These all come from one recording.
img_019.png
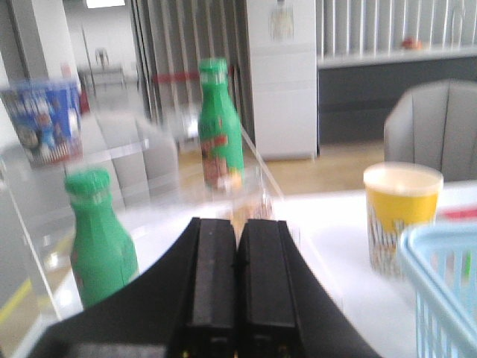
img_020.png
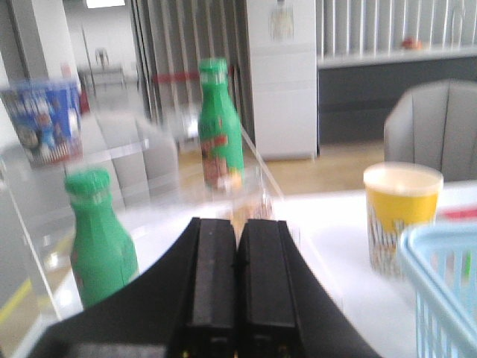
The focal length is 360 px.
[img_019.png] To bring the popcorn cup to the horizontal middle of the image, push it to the left.
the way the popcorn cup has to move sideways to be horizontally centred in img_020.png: left.
